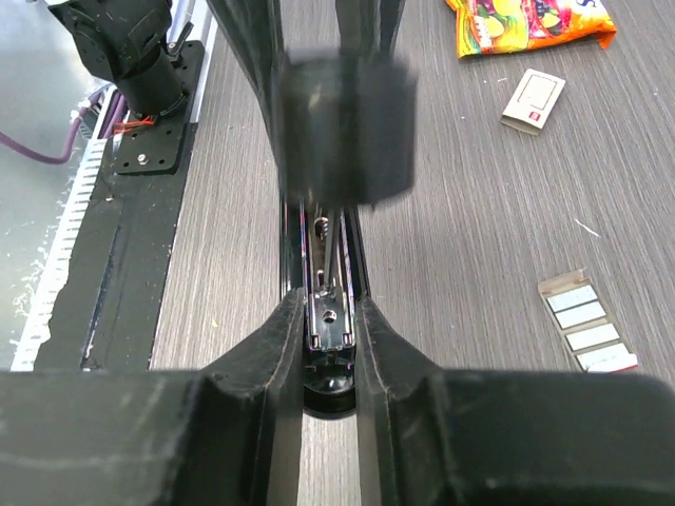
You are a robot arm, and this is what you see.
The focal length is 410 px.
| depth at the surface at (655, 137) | 38.1 cm |
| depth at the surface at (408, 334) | 32.9 cm |
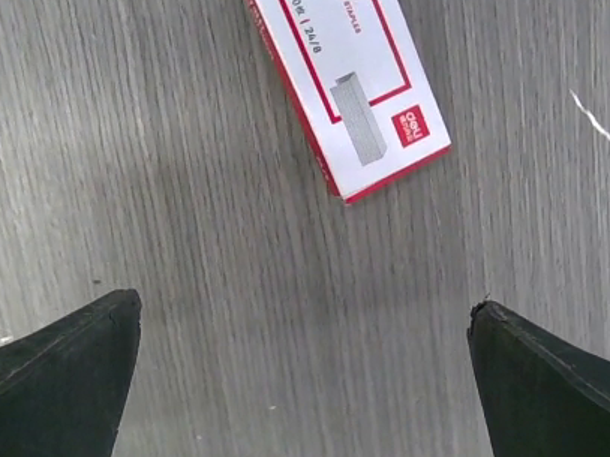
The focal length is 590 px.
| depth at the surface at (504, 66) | 19.1 cm |
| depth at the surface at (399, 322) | 19.9 cm |
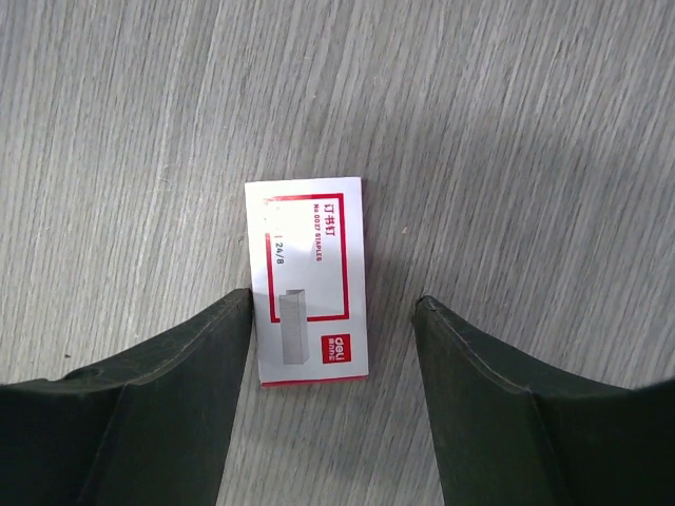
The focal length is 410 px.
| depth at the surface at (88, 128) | 14.8 cm |
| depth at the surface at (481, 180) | 14.7 cm |
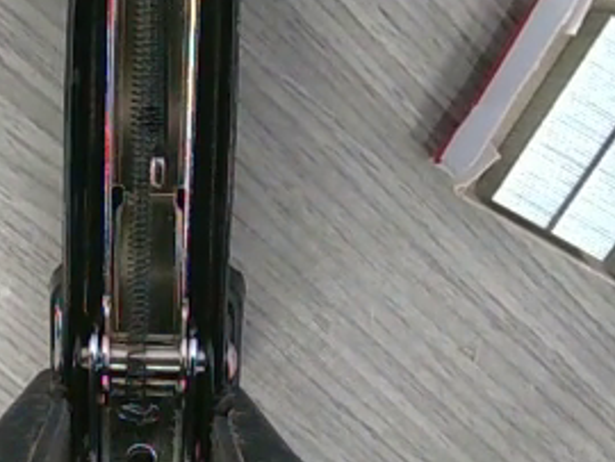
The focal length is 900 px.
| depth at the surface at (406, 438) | 18.6 cm |
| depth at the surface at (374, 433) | 18.4 cm |
